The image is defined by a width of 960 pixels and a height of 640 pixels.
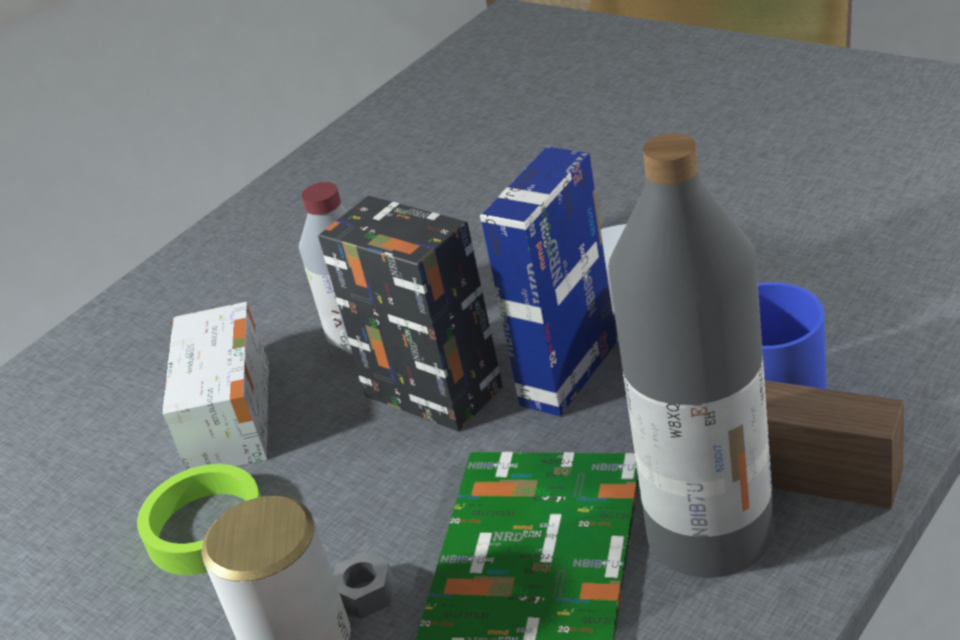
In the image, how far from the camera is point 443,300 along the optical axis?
1.03 meters

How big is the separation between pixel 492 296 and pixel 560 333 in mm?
185

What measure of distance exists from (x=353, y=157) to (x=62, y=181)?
189.5 centimetres

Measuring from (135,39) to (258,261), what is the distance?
2.63m

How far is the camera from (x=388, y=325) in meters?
1.06

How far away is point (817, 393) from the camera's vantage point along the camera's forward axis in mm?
958

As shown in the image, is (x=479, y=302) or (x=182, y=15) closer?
(x=479, y=302)

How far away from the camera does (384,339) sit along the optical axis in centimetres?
107.9

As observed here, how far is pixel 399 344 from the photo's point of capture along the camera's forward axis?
1.07 metres

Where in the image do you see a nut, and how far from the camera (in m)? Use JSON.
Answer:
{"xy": [360, 574], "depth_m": 0.975}

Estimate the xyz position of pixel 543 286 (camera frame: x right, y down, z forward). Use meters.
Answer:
(0.047, -0.025, 1.018)

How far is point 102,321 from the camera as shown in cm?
131.0

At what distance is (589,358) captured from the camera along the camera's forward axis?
3.636ft

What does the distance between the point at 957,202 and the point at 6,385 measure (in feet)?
2.86

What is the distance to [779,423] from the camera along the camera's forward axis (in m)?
0.94

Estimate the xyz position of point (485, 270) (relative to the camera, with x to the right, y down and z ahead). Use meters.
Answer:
(0.005, -0.046, 1.266)

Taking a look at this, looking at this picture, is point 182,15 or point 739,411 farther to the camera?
point 182,15

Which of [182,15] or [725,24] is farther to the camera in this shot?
[182,15]

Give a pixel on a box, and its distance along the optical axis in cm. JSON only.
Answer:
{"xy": [413, 310], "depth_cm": 103.2}
